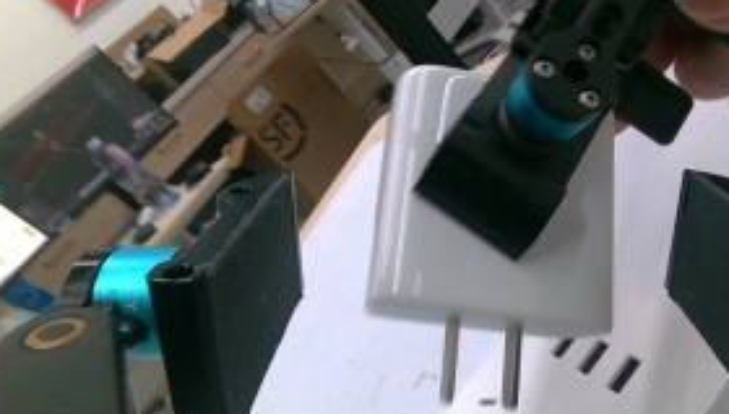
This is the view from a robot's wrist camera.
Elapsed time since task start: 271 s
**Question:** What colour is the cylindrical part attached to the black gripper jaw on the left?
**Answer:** It is bright blue.

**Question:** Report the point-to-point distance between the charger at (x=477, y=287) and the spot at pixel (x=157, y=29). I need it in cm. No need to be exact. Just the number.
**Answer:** 319

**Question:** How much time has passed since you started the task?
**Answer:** 271 seconds have passed since the task started.

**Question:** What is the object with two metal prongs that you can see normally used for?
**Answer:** It is normally plugged into a wall outlet to charge electronic devices.

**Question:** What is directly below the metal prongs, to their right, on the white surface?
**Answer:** There are dark slots in the white surface next to the prongs.

